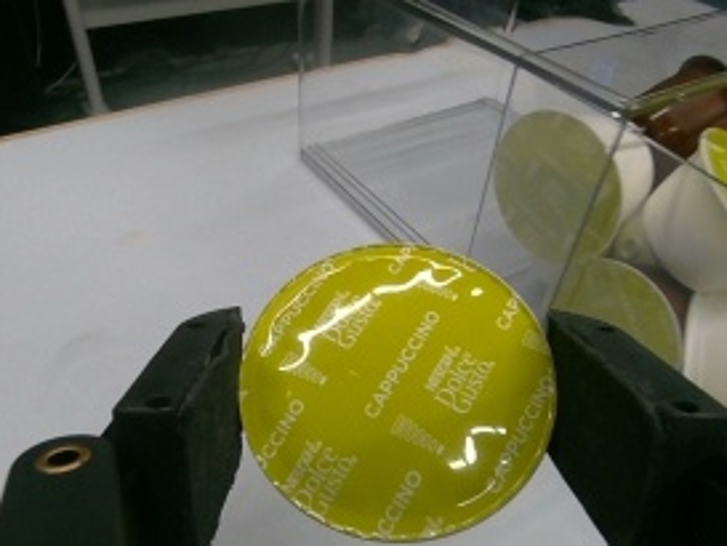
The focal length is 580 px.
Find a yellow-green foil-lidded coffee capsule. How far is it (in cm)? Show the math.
Position in the image: (400, 374)
Edges: (398, 246), (398, 539)
Size in pixels = 539 - 246 = 293 px
Physical size ≈ 4.7 cm
Distance = focal length × physical size / size in pixels = 580 × 4.7 / 293 = 9.3 cm
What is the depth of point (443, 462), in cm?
8.7
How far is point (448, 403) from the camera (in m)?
0.088
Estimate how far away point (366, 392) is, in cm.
8.9
